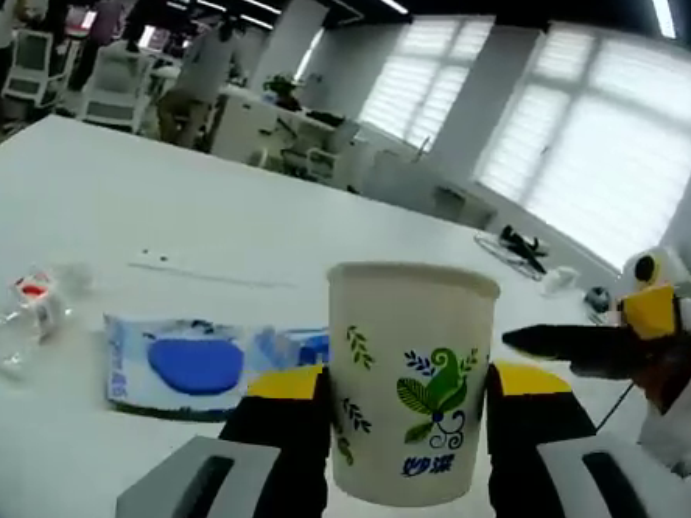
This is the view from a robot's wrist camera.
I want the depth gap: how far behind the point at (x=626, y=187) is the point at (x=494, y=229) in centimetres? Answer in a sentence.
Seen from the camera, the point at (x=494, y=229) lies further off than the point at (x=626, y=187) by about 90 cm.

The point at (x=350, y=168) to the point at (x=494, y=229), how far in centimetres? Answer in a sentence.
Measured point to point, the point at (x=350, y=168) and the point at (x=494, y=229) are 158 cm apart.

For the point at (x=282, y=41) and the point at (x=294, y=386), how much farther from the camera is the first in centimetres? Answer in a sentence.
From the camera, the point at (x=282, y=41) is more distant than the point at (x=294, y=386) by 477 cm.

